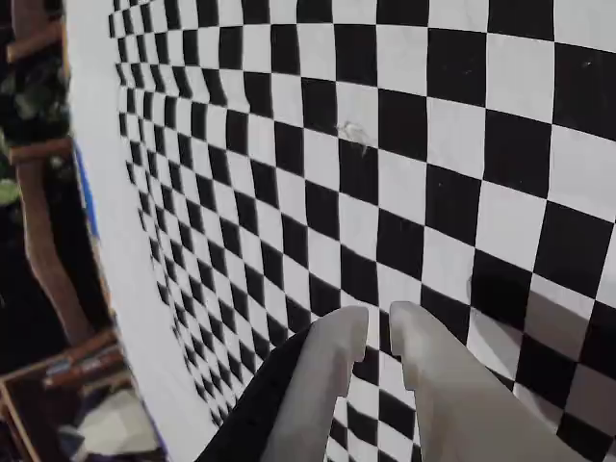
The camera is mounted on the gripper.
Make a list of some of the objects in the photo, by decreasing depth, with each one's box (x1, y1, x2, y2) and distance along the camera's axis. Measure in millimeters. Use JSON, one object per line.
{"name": "green plant", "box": [0, 53, 68, 207], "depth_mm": 827}
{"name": "wooden chair", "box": [7, 0, 93, 346], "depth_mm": 520}
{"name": "black and white checkered sheet", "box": [109, 0, 616, 462], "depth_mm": 209}

